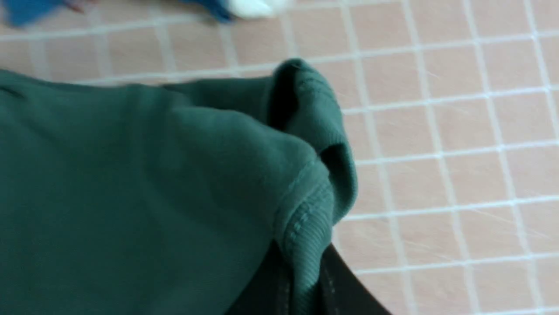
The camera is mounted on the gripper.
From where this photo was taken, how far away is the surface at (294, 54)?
27.8 centimeters
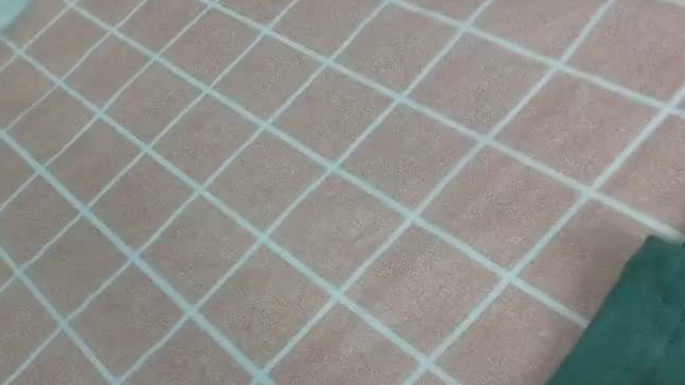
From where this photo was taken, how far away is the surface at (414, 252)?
36.0 centimeters
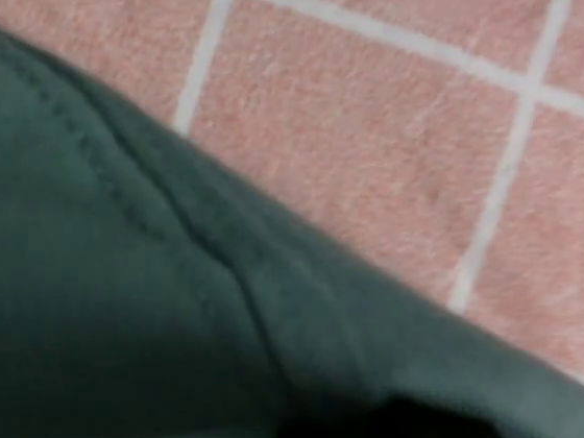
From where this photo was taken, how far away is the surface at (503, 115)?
13.4 centimeters
